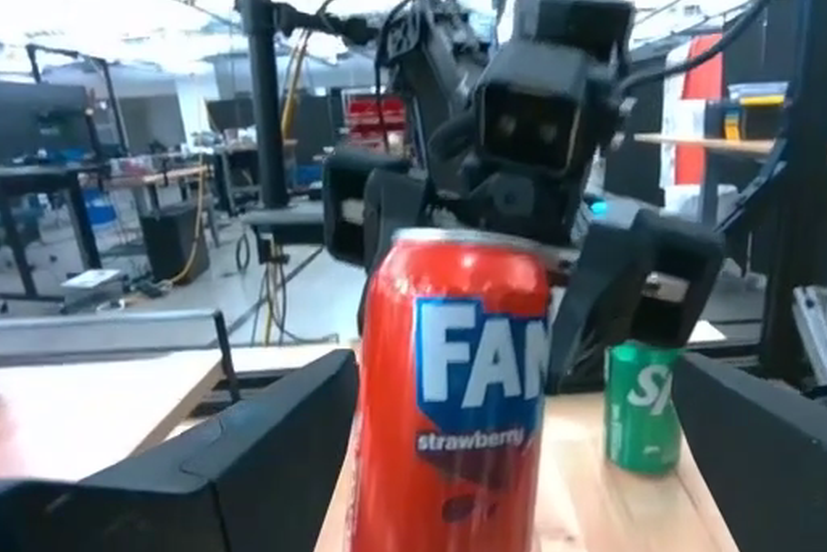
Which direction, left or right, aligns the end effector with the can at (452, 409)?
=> Left.
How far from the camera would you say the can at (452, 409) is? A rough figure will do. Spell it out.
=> One hundred fifty-three millimetres.
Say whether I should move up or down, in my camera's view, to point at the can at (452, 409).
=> Down.
